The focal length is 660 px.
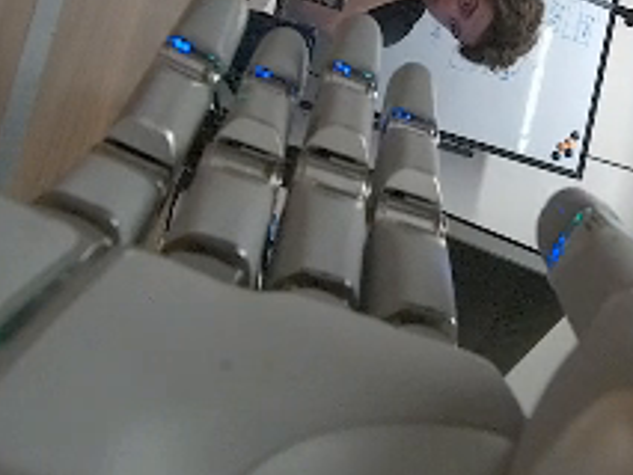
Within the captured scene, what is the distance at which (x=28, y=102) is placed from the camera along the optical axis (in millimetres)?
256

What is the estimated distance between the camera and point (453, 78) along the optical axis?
6.490 feet

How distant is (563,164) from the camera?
6.506 feet

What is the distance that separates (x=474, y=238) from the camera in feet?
2.486

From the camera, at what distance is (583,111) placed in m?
1.967

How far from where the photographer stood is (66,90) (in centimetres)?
28.4

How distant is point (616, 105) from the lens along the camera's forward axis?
2.269 meters
